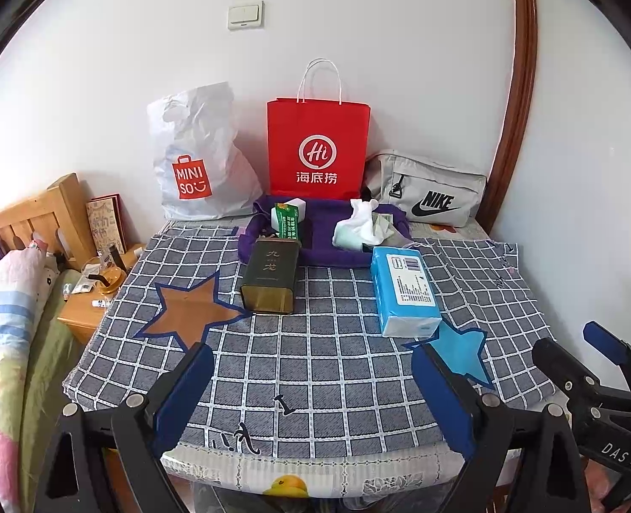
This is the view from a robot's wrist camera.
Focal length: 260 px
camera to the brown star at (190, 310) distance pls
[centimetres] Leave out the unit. 38.6
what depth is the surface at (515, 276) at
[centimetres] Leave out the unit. 51.4
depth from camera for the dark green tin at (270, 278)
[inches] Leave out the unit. 14.7
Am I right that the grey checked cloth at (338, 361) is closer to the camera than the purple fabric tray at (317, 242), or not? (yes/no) yes
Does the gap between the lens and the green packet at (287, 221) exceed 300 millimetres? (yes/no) yes
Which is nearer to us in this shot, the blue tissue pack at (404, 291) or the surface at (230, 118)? blue tissue pack at (404, 291)
